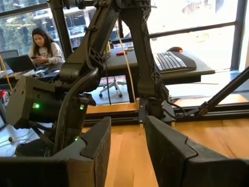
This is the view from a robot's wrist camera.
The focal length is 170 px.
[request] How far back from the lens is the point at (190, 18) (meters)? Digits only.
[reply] 2.626
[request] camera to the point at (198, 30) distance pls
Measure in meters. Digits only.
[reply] 2.687
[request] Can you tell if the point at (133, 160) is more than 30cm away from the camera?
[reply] Yes
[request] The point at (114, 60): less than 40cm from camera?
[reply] No
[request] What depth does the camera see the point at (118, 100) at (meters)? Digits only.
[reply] 2.505
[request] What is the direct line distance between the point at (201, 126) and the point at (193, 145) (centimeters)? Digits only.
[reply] 52.4
